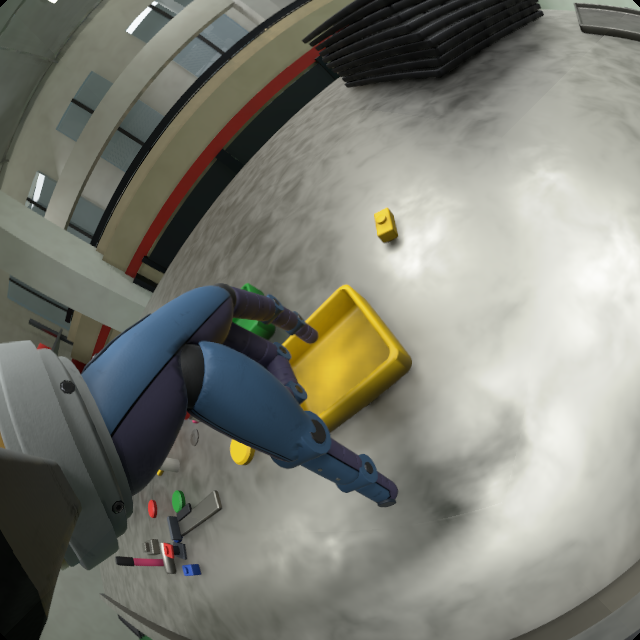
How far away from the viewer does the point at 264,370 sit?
3.77 inches

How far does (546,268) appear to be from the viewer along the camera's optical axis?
0.524 ft

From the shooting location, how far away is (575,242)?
14.5 centimetres

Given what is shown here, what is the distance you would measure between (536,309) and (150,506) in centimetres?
72.5

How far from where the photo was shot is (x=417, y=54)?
0.341 meters

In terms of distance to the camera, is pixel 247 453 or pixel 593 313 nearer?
pixel 593 313

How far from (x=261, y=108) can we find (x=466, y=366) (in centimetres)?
254.2

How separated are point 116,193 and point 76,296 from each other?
3.561 feet

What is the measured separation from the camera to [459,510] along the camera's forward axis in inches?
5.42

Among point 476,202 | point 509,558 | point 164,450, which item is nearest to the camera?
point 164,450

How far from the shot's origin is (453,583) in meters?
0.108

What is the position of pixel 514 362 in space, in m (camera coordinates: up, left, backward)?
(-0.031, -0.140, -0.157)

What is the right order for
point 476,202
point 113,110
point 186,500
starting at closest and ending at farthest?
point 476,202 < point 186,500 < point 113,110

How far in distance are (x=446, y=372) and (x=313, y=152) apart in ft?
1.919

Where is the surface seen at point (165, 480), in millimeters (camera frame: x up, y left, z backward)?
(-327, 314, -418)

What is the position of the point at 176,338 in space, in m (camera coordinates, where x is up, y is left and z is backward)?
(-0.006, 0.047, -0.079)

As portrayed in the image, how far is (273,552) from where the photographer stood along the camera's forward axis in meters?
0.210

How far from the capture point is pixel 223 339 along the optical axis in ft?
0.374

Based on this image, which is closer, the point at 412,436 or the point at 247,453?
the point at 412,436

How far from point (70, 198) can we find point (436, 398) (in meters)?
4.284

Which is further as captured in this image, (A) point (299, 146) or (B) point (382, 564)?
(A) point (299, 146)

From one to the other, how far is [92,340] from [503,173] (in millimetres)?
3818

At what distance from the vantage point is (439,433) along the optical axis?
0.573 feet
